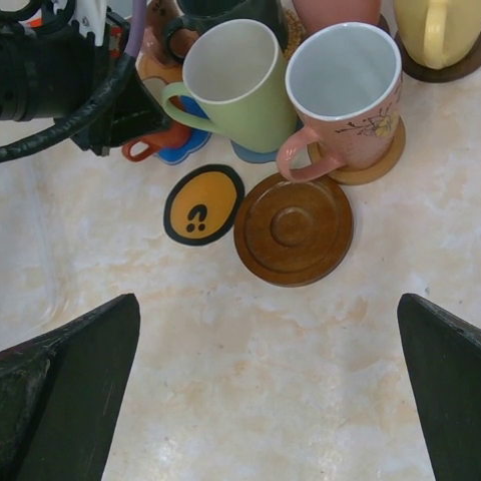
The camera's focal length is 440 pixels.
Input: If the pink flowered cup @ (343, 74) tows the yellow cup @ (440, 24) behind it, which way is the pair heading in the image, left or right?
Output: Left
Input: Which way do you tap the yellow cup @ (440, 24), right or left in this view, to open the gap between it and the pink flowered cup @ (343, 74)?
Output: Right
